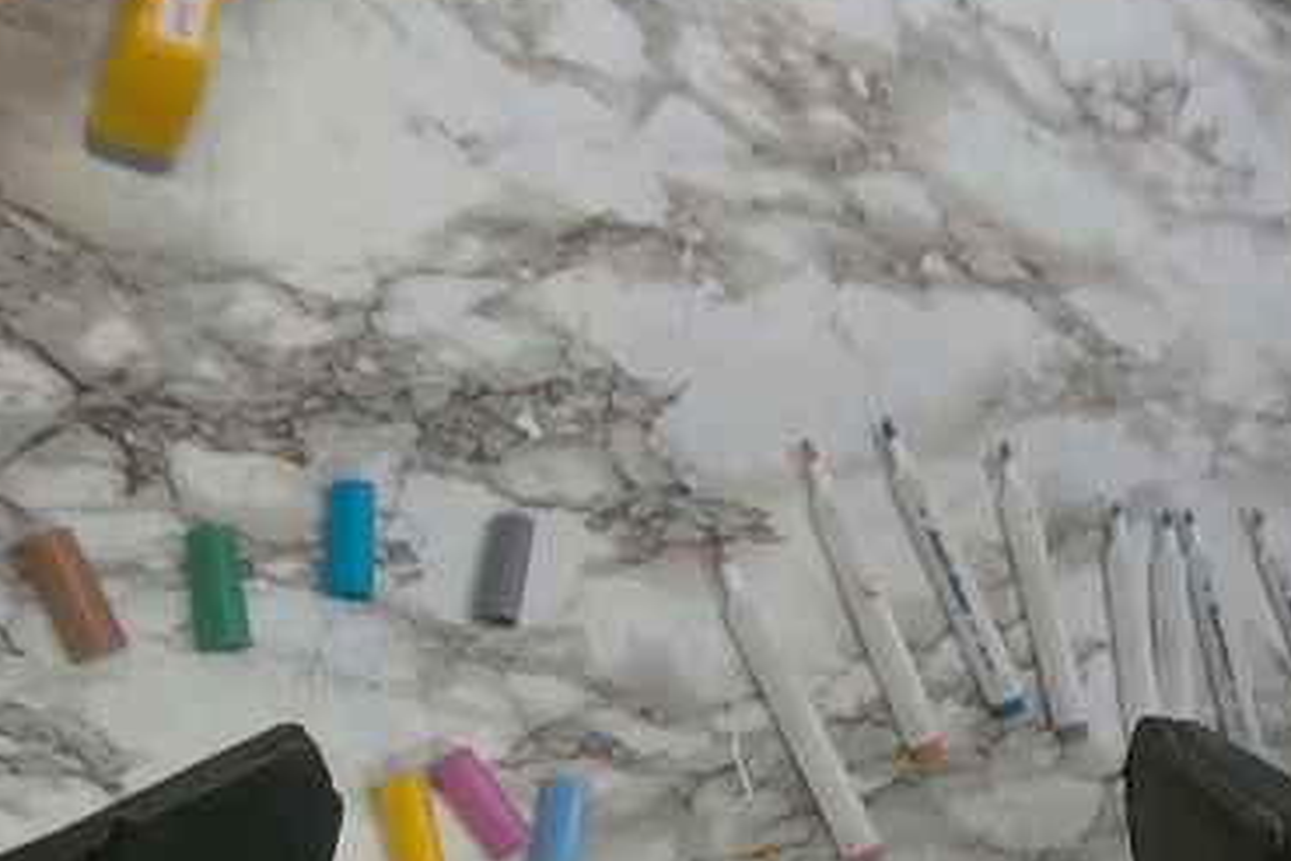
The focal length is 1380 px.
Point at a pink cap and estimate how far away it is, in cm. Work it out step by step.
Position in the image: (495, 824)
Opposite edges: (445, 754), (519, 852)
Size in the image = sqrt((519 - 445)^2 + (852 - 754)^2) = 123 px
True size: about 3.2 cm
Distance from the camera = focal length * true size / size in the image = 1380 * 3.2 / 123 = 35.9 cm
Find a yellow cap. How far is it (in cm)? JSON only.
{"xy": [404, 799], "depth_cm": 35.0}
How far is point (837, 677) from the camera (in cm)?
44.7
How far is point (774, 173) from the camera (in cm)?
47.6
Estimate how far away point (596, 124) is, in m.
0.435
